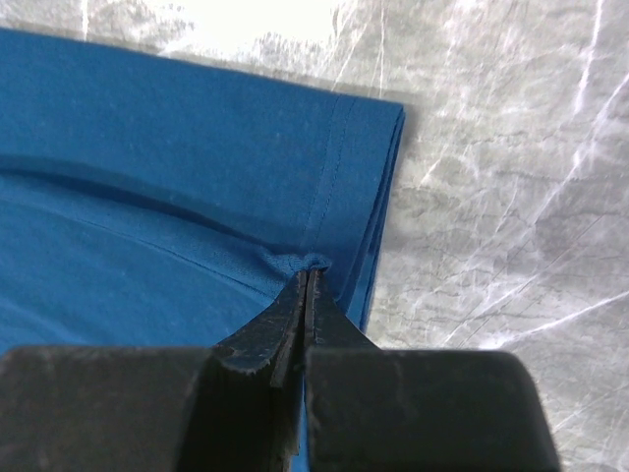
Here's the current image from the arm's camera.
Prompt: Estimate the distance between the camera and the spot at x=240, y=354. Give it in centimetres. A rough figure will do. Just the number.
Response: 7

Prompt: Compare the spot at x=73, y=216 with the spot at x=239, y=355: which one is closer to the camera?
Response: spot at x=239, y=355

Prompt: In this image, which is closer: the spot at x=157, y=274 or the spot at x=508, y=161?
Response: spot at x=508, y=161

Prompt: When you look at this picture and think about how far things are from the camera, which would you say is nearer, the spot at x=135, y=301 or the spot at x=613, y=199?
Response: spot at x=613, y=199

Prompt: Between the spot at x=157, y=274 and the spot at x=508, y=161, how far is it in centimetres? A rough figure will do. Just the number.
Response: 19

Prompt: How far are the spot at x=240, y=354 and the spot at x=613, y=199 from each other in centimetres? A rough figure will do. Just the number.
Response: 16

